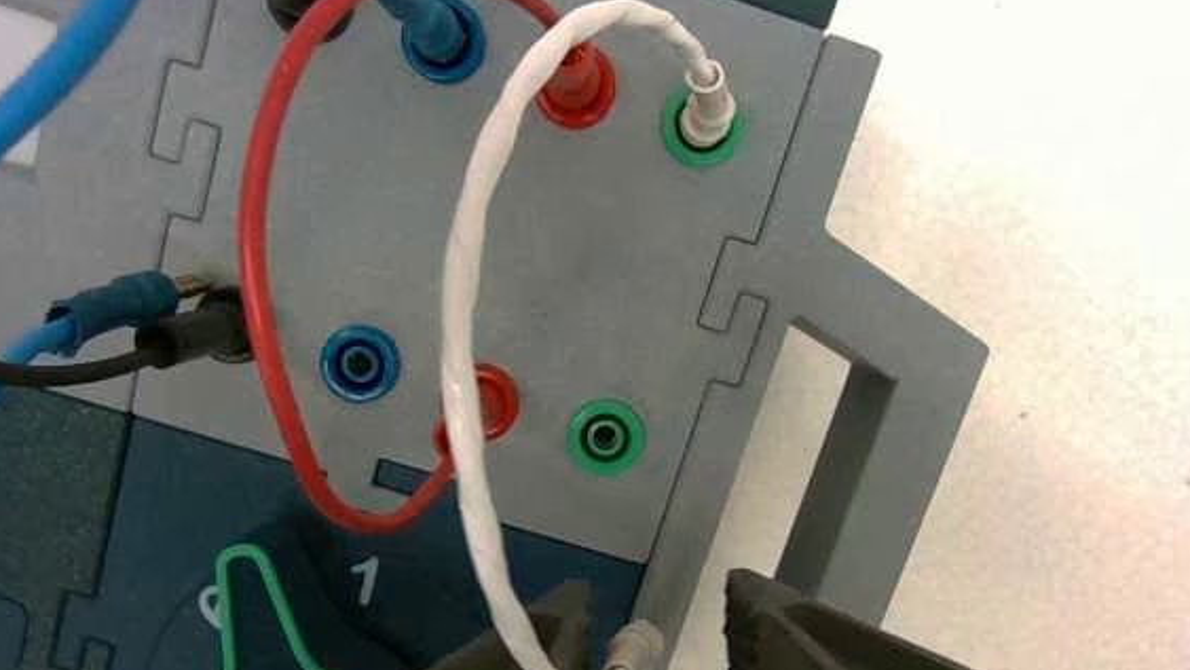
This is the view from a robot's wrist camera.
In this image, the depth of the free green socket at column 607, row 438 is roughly 16 cm.
